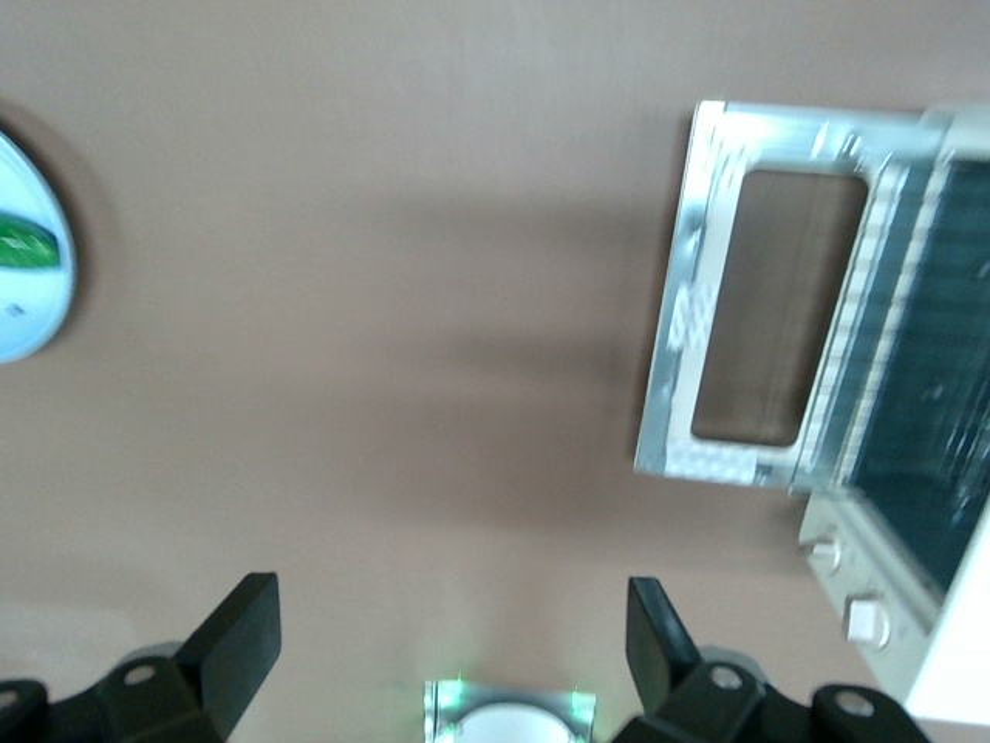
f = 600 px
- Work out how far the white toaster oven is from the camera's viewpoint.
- I'd estimate 19.4 inches.
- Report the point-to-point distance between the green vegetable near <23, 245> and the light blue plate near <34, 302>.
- I get 2.5 inches.
